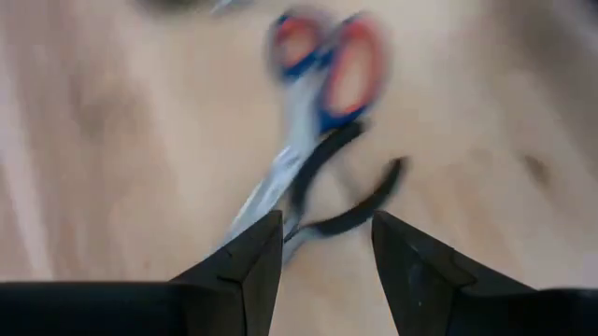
Q1. Check the distance from my fingertips to the scissors. (Unit: meters) Return JSON.
A1. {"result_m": 0.096}

